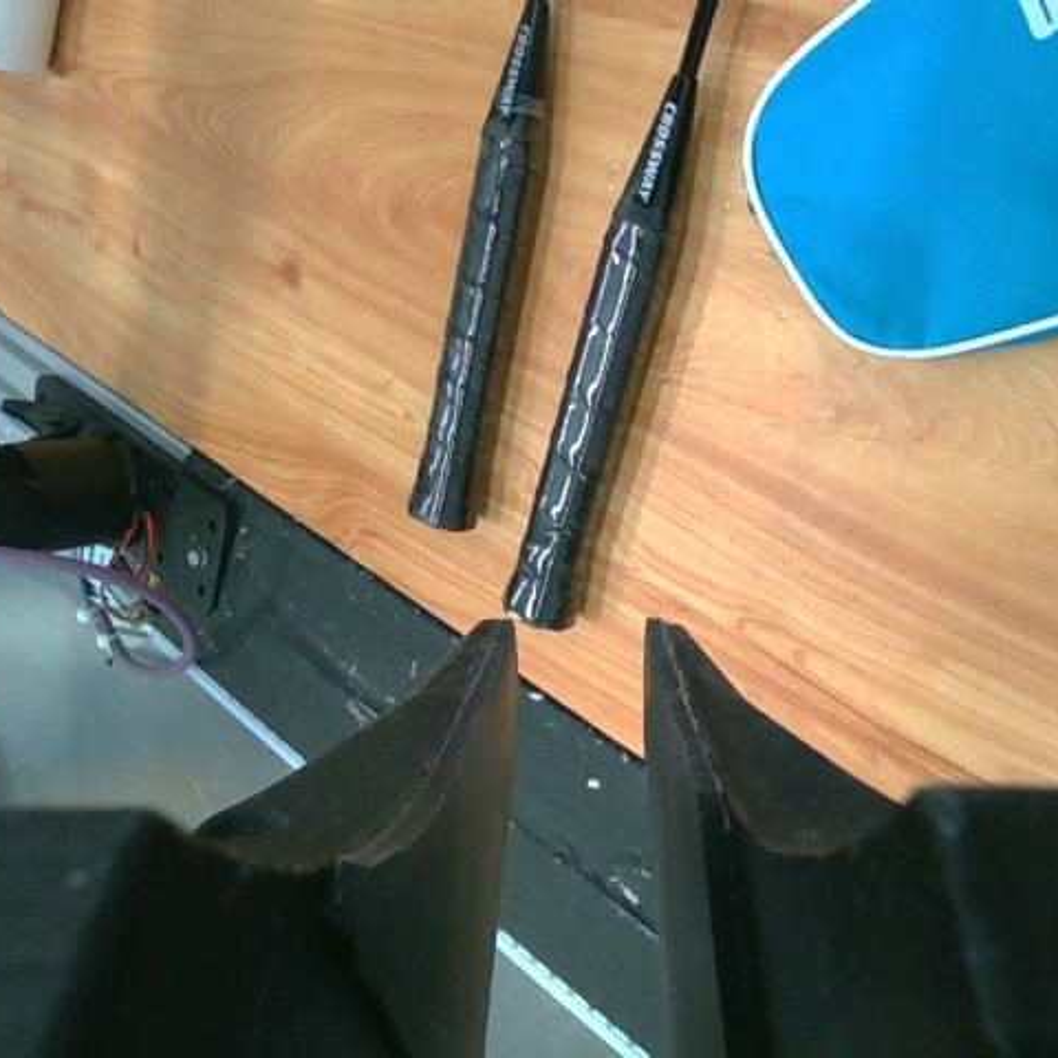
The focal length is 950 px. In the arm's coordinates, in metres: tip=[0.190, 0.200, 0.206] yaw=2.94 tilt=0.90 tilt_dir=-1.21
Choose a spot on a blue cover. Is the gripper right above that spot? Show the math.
Blue cover: pixel (1039, 166)
Going straight down, the gripper lands at: (901, 502)
Error right in the picture ≈ 0.039 m
Error up in the picture ≈ 0.097 m
Picture right, in the arm's axes = (cos(yaw), sin(yaw)) = (cos(2.94), sin(2.94)) = (-0.980, 0.200)
Picture up, in the arm's axes = (-sin(yaw), cos(yaw)) = (-0.200, -0.980)
Move = error right × picture right + error up × picture up = 0.039 × (-0.980, 0.200) + 0.097 × (-0.200, -0.980) = (-0.058, -0.087) m
Goal = tip + move = (0.190, 0.200) + (-0.058, -0.087) = (0.132, 0.113) m
Length of the move = √((-0.058)² + (-0.087)²) = 0.105 m
Lined up (within 0.02 m)? 0.105 ≥ 0.02, so no
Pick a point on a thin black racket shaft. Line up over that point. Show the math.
Thin black racket shaft: pixel (638, 247)
Going straight down, the gripper lands at: (901, 502)
Error right in the picture ≈ -0.086 m
Error up in the picture ≈ 0.086 m
Picture right, in the arm's axes = (cos(yaw), sin(yaw)) = (cos(2.94), sin(2.94)) = (-0.980, 0.200)
Picture up, in the arm's axes = (-sin(yaw), cos(yaw)) = (-0.200, -0.980)
Move = error right × picture right + error up × picture up = -0.086 × (-0.980, 0.200) + 0.086 × (-0.200, -0.980) = (0.067, -0.101) m
Goal = tip + move = (0.190, 0.200) + (0.067, -0.101) = (0.257, 0.099) m
Length of the move = √(0.067² + (-0.101)²) = 0.121 m
Lined up to begin with (within 0.02 m)? 0.121 ≥ 0.02, so no
